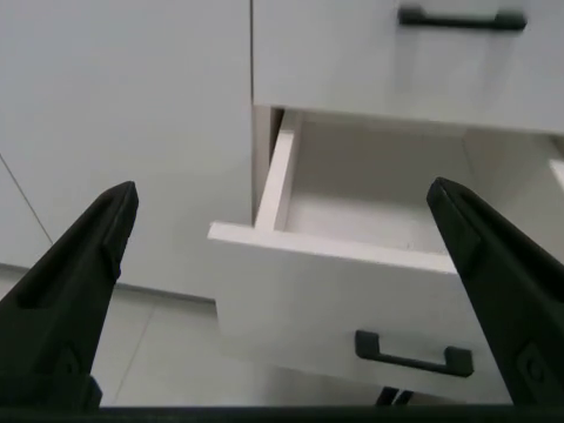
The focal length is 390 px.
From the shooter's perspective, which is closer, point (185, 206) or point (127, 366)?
point (185, 206)

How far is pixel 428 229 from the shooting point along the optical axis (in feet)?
1.771

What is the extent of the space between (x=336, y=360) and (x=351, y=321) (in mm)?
79

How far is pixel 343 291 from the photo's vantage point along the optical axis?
31.8 cm

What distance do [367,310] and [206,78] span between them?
28.4 cm

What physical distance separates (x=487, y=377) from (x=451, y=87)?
0.924 feet

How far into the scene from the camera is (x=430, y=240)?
0.526m

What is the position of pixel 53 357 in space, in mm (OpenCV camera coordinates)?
(-44, 28, 71)

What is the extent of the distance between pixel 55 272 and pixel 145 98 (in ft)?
1.271

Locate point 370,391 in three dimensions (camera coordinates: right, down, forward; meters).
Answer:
(0.159, 0.326, 0.700)

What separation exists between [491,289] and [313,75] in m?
0.332

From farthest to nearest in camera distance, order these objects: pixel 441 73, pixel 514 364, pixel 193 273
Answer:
pixel 193 273 → pixel 441 73 → pixel 514 364

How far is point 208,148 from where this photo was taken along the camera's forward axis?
1.538 feet

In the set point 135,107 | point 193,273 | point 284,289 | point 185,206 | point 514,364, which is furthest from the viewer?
point 193,273

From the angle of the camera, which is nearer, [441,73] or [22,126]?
[441,73]

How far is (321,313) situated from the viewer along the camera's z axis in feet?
1.128

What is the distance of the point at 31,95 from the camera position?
1.468 ft

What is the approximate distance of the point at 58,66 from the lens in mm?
418

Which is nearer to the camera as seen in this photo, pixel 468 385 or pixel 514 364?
pixel 514 364

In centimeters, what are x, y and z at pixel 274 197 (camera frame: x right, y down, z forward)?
(-0.8, -1.3, 37.9)

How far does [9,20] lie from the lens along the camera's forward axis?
0.389 m

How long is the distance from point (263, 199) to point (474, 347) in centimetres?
23.0

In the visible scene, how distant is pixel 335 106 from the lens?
0.414 meters
